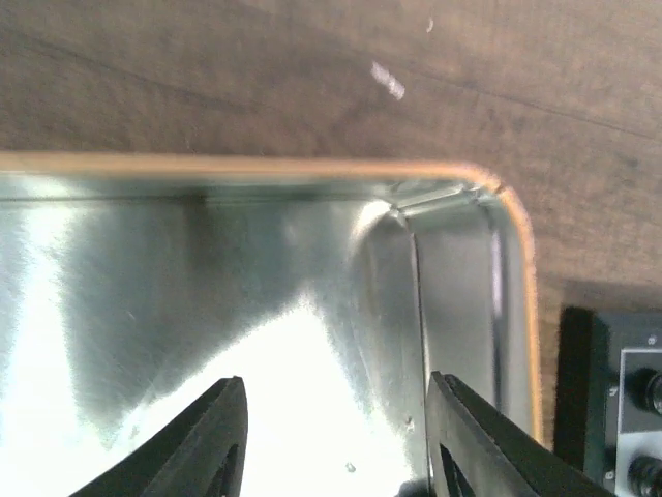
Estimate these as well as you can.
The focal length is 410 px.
> Between the surface at column 108, row 381 and the surface at column 478, row 471, what's closest to the camera?
The closer one is the surface at column 478, row 471.
> Find which of the surface at column 595, row 273 and the surface at column 222, row 281 lies farther from the camera.
The surface at column 595, row 273 is further away.
> Please report the distance between the lens and the surface at column 612, row 483.
It's roughly 6.1 inches from the lens.
> Kindly provide the distance between the surface at column 595, row 273 and the surface at column 353, row 462.
5.1 inches or so.
> So how far away from us is the surface at column 353, row 462 in this picture?
About 5.5 inches.
> How far does the camera sit from the surface at column 271, row 316?
About 5.1 inches.
